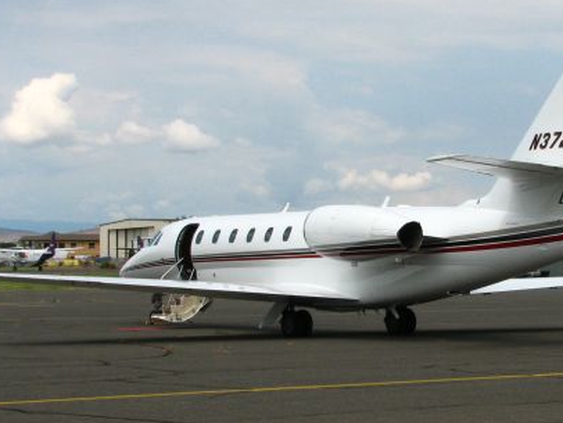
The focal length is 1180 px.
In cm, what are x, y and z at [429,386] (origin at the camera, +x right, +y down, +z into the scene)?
(200, 237, 1589)

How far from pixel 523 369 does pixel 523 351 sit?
3.75m

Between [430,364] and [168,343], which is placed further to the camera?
[168,343]

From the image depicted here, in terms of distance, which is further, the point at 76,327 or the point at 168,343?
the point at 76,327

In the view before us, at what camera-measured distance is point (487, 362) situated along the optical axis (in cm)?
1946

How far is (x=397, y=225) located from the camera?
25.2m

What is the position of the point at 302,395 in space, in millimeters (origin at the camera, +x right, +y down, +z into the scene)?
(271, 2331, 14851)

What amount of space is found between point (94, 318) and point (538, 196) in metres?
17.6

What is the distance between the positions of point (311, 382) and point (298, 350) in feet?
21.0

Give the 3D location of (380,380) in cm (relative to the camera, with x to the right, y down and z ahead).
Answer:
(141, 242, 1673)

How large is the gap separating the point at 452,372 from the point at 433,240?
7100 millimetres

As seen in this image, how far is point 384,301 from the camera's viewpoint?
26070 mm

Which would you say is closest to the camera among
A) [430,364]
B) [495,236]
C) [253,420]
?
[253,420]

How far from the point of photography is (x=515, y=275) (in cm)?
2396

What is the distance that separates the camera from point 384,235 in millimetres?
25400

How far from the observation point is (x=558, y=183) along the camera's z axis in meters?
22.7

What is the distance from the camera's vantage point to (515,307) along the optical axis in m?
43.3

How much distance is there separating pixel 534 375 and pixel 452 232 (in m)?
7.46

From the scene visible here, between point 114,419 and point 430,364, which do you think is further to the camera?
point 430,364

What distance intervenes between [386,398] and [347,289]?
473 inches

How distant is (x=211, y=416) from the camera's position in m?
13.0

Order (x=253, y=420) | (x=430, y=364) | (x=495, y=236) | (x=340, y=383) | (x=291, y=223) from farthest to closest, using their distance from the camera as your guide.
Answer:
(x=291, y=223) → (x=495, y=236) → (x=430, y=364) → (x=340, y=383) → (x=253, y=420)

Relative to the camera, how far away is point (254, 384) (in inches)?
641
